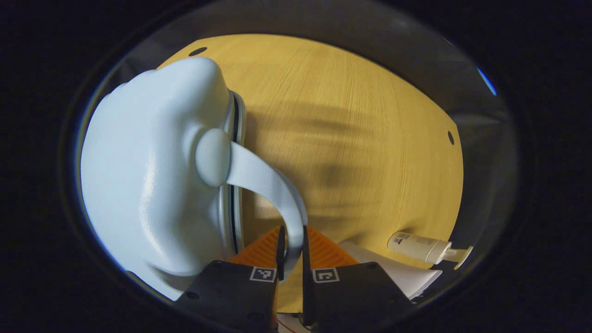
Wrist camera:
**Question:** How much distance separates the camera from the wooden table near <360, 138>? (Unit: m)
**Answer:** Depth: 0.206 meters.

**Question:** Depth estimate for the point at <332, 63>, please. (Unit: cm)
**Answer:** I'd say 22.1 centimeters.

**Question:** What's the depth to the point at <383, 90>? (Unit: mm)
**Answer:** Roughly 234 millimeters.

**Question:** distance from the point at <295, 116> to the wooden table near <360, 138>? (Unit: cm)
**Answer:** Best guess: 10.5 centimeters.

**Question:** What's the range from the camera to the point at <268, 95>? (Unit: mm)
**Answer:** Around 191 millimeters.

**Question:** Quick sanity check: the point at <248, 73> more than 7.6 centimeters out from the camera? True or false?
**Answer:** true

